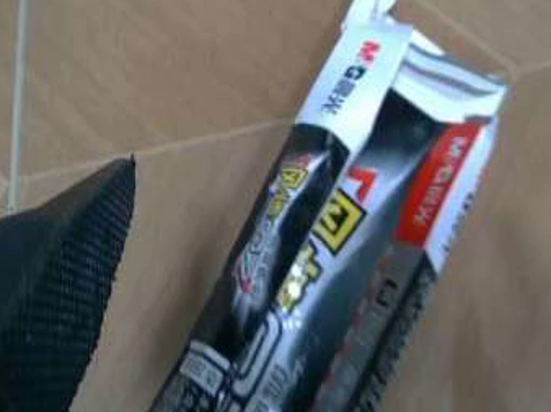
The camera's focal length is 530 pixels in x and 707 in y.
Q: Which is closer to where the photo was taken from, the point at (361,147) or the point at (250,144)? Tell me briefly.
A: Looks like the point at (361,147).
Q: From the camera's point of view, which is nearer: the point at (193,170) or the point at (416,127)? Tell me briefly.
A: Closer: the point at (416,127)
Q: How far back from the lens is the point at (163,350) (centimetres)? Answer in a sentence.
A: The camera is 21 cm from the point at (163,350).
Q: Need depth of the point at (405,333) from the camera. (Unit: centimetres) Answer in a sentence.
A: I'd estimate 18 cm.
